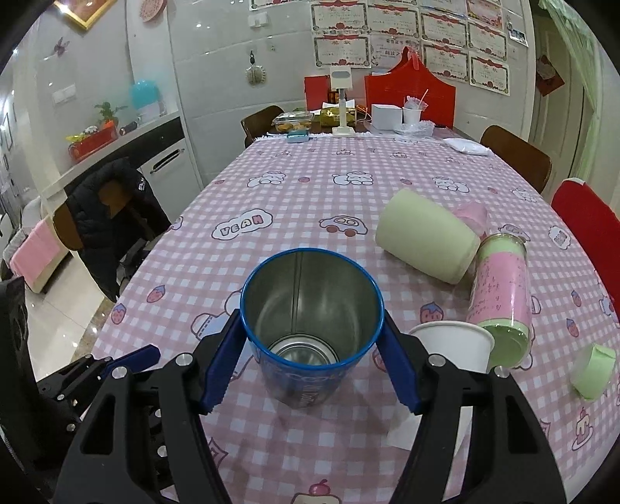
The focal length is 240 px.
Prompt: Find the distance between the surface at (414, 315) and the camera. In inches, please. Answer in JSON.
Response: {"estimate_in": 8.7}

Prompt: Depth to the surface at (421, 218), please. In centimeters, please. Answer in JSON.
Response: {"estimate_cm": 22.4}

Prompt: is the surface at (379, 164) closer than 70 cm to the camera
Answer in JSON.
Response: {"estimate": true}

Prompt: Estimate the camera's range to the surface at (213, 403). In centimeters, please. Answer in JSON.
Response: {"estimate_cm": 6.7}

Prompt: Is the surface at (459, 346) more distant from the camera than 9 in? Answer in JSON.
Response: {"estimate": false}

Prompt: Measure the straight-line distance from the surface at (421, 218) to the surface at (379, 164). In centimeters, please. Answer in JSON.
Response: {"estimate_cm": 32.9}

